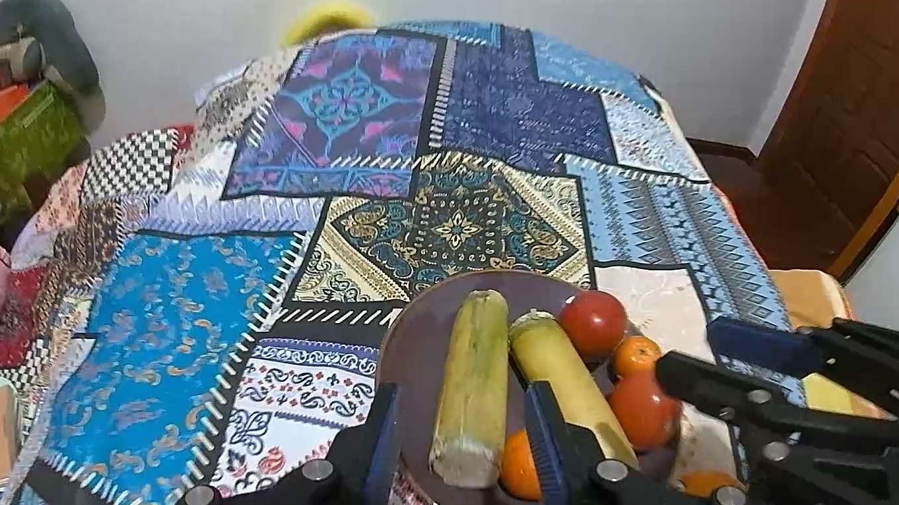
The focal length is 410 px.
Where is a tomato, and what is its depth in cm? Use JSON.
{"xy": [591, 319], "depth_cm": 24.5}
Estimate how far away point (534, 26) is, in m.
1.159
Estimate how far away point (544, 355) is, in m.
0.233
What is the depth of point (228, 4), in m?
0.833
